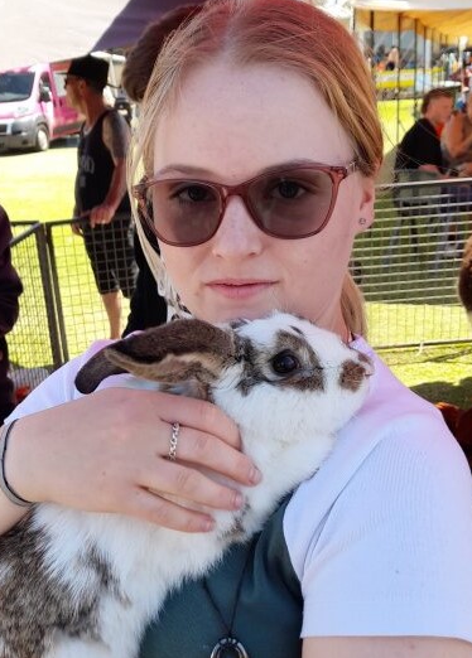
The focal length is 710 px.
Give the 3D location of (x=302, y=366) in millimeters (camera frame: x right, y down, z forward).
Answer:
(141, 79, 1505)

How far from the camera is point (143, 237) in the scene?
2.15 meters

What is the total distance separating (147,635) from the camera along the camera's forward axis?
4.47 feet

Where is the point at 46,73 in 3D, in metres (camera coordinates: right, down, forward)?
(-6.38, -8.58, 23.72)

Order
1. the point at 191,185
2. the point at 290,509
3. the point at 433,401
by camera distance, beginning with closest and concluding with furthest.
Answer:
the point at 290,509 < the point at 191,185 < the point at 433,401

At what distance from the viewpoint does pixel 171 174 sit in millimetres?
1546

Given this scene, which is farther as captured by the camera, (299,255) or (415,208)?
(415,208)

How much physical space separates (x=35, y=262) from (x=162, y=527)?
176 inches

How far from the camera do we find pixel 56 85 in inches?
949

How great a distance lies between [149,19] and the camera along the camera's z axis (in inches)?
208

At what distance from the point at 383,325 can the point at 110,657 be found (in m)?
5.80

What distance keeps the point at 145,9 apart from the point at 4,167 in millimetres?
15806

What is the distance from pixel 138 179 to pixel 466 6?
6.29 metres

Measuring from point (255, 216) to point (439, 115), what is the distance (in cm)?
1121

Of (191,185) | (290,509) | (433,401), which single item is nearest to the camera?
(290,509)

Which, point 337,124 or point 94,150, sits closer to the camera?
point 337,124

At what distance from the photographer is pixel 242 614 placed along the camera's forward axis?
4.02 feet

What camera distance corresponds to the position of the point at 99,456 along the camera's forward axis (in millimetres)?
1330

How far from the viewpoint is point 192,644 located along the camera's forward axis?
1.25 metres

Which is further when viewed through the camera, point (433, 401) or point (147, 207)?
point (433, 401)

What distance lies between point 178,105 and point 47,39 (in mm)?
3702

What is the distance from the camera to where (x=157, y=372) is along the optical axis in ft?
4.23

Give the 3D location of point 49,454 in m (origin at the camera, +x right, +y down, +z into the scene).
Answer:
(-0.36, 0.24, 1.37)
